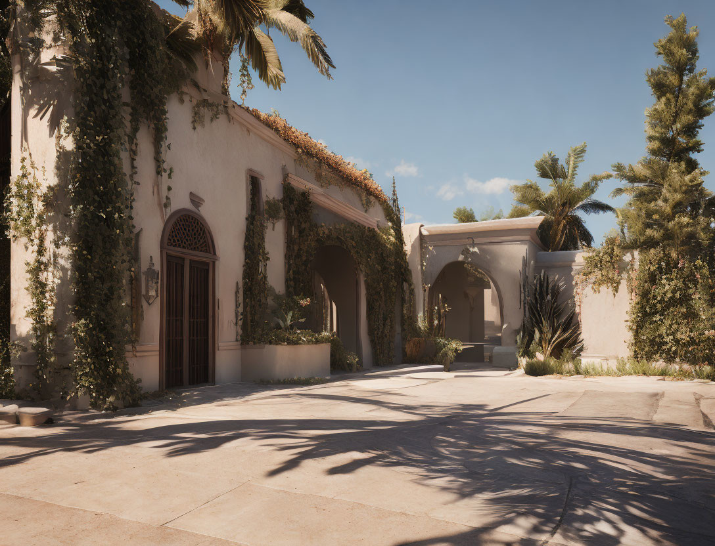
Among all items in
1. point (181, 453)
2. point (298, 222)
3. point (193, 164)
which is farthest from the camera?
point (298, 222)

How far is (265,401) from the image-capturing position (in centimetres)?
698

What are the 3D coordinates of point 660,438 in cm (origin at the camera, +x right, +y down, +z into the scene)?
(266, 146, 479)

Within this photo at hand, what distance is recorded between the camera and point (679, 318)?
10.4m

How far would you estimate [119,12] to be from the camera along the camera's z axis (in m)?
6.73

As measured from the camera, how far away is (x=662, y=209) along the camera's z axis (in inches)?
638

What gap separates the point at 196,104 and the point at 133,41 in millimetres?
1663

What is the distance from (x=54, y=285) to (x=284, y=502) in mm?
4636

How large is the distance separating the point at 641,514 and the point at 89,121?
21.5 ft

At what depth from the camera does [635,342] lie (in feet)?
35.9

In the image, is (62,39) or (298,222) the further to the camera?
(298,222)

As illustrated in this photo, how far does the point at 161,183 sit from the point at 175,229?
69 cm

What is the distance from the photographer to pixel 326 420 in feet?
18.5

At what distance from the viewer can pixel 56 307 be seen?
20.8 ft

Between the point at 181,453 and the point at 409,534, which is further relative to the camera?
the point at 181,453

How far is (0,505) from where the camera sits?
2961mm

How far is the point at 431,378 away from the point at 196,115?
6461 millimetres

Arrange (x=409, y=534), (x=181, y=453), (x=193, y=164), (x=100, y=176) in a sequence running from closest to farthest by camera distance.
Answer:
(x=409, y=534), (x=181, y=453), (x=100, y=176), (x=193, y=164)

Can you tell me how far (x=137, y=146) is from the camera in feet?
23.7

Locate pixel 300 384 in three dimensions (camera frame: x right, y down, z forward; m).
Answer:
(-0.95, 1.87, 9.12)

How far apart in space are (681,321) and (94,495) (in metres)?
10.6

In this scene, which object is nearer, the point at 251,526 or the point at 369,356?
the point at 251,526

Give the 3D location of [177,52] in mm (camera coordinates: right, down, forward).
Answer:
(-2730, -3358, 8258)
